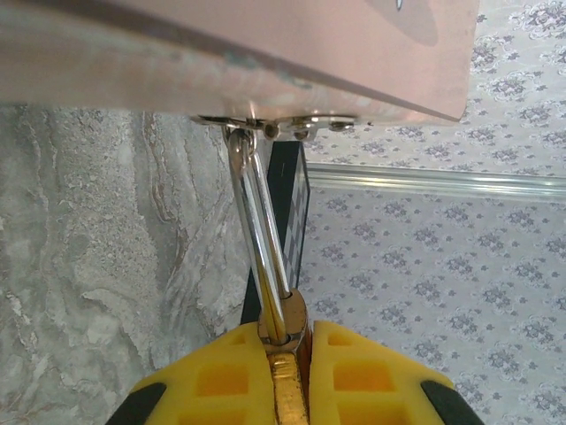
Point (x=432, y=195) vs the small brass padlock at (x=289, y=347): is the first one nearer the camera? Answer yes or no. No
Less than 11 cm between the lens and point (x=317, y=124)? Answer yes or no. Yes
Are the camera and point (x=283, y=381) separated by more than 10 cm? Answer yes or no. No
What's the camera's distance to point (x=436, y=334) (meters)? Around 0.646 m.
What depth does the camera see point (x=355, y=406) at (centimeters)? I'd estimate 5.7 cm.
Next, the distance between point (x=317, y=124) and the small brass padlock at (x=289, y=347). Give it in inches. Looks like 2.1 in.
